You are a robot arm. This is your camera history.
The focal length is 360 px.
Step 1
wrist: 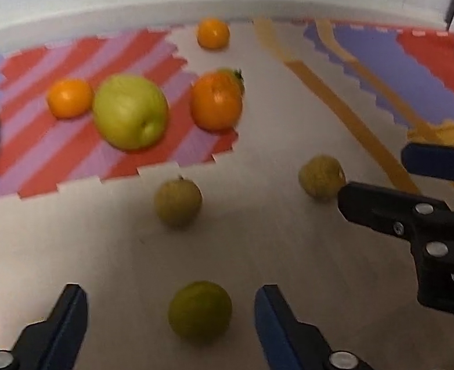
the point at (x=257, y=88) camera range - 30.7 cm
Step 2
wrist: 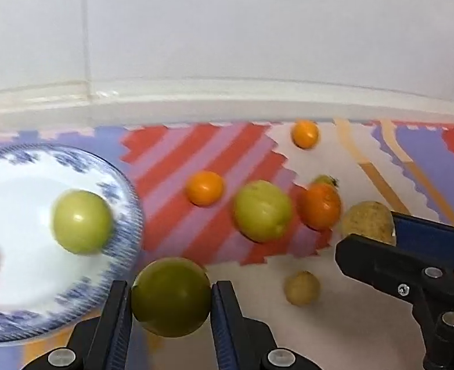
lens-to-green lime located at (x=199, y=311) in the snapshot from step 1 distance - 14.3 cm
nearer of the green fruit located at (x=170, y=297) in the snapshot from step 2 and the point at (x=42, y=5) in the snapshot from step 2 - The green fruit located at (x=170, y=297) in the snapshot from step 2
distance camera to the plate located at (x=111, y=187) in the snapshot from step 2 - 30.9 cm
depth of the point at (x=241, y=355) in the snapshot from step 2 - 8.0 cm
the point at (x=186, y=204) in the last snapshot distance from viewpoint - 32.3 cm
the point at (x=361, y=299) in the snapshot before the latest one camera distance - 18.3 cm
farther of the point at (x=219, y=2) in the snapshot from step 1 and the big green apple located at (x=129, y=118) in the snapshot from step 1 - The point at (x=219, y=2) in the snapshot from step 1
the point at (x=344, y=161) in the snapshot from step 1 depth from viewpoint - 25.8 cm
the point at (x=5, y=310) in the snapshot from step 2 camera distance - 20.2 cm
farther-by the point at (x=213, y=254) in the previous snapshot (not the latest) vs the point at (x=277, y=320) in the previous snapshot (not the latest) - 9.7 cm
